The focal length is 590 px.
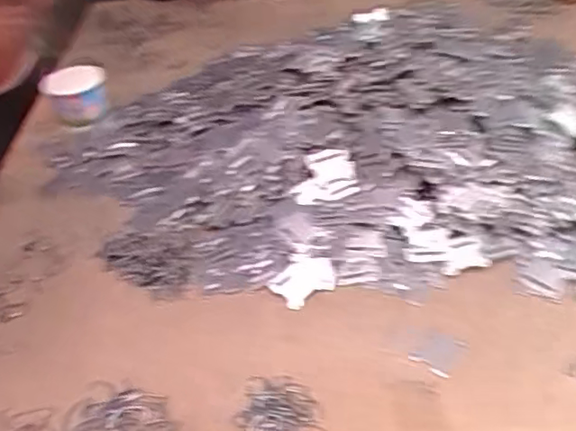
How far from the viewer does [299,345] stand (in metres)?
0.62

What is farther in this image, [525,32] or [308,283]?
[525,32]

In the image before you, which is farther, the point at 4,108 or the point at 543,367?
the point at 4,108

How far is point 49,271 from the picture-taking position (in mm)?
719

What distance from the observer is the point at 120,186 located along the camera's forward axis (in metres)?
0.82

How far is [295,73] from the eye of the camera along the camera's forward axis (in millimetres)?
855

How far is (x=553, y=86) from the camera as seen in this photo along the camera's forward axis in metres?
0.90

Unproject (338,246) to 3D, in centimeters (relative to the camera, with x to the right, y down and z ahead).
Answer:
(5.9, 3.6, 69.3)

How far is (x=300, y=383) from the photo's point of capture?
0.58 metres

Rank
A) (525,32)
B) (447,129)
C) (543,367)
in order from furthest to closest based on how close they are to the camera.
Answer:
(525,32), (447,129), (543,367)

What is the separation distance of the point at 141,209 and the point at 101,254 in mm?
92

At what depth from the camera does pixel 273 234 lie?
0.71 meters

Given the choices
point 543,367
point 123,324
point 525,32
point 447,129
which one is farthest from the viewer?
point 525,32

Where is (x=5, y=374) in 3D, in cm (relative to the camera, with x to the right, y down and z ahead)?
(-29.2, 16.5, 60.9)

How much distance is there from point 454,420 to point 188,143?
0.51m

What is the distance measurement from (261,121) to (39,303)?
14.70 inches

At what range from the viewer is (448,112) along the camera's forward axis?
29.27 inches

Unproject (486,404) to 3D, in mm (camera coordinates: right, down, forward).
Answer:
(186, 178, 552)

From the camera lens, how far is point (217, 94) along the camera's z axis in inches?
35.10

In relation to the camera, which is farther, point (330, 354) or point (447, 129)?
point (447, 129)

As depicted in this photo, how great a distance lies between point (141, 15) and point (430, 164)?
2.521 feet

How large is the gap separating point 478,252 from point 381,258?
0.369ft

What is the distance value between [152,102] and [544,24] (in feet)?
2.50
